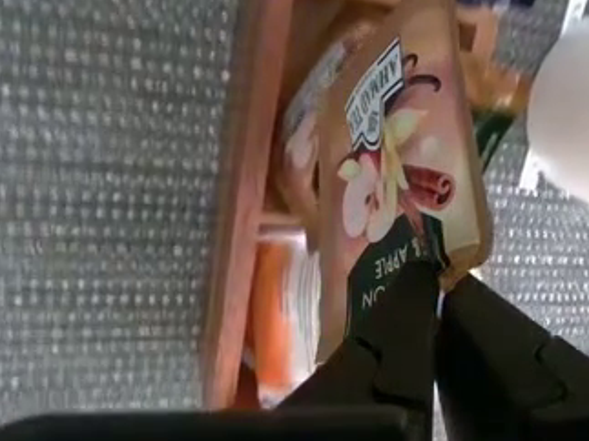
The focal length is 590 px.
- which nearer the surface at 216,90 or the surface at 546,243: The surface at 216,90.
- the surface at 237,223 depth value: 19.2 centimetres.
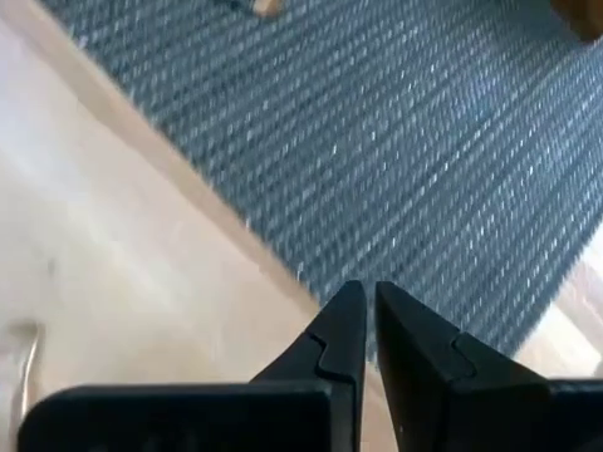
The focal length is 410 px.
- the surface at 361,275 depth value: 17.7 centimetres.
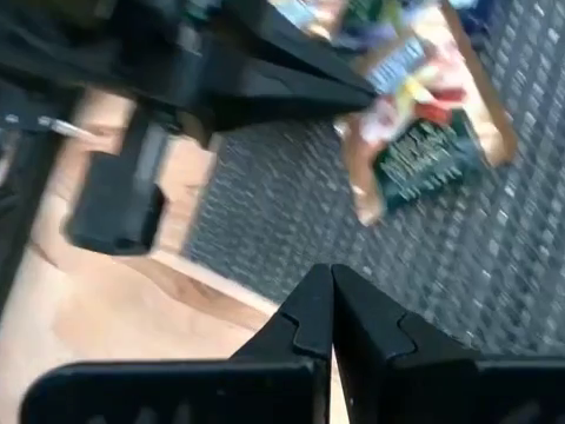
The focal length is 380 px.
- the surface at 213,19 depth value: 14.9 centimetres.
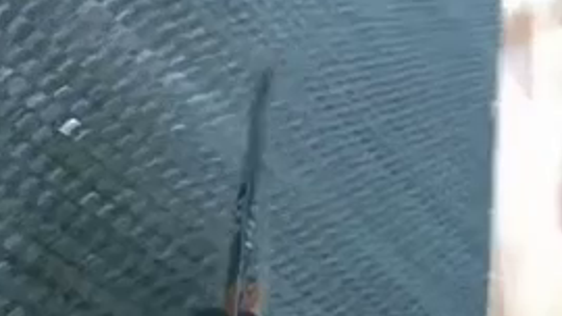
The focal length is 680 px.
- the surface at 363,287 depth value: 22.9 centimetres.
